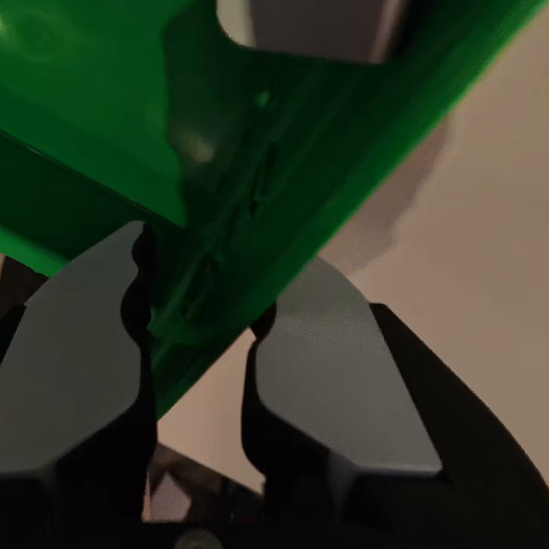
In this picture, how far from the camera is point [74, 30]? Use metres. 0.148 m
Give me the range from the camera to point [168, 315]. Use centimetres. 15.2 cm
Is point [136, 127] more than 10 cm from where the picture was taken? yes
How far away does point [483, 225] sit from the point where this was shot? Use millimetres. 186 mm
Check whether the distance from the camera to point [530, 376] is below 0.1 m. no
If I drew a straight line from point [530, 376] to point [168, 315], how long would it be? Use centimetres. 18.6 cm
